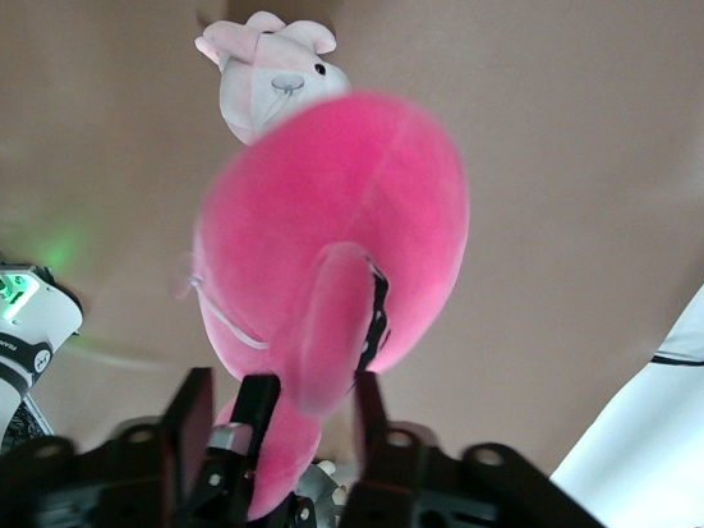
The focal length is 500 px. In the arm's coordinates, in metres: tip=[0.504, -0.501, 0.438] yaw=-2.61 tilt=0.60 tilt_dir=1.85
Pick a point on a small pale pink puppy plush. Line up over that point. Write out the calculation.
Small pale pink puppy plush: pixel (268, 69)
Where the gripper would land: (282, 417)
Offset right in the picture: about -0.093 m
Offset up in the picture: about -0.023 m (measured parallel to the ground, though from here the point appears above the landing spot)
Picture right, in the arm's axes = (cos(yaw), sin(yaw)) = (cos(-2.61), sin(-2.61)) = (-0.862, -0.507)
Picture up, in the arm's axes = (-sin(yaw), cos(yaw)) = (0.507, -0.862)
Move = offset right * picture right + offset up * picture up = -0.093 * (-0.862, -0.507) + (-0.023) * (0.507, -0.862) = (0.069, 0.067) m
New position = tip + move = (0.504, -0.501) + (0.069, 0.067) = (0.573, -0.434) m
Distance to move = sqrt(0.069^2 + 0.067^2) = 0.096 m
Lined up before the move (within 0.02 m)? 0.096 >= 0.02, so no
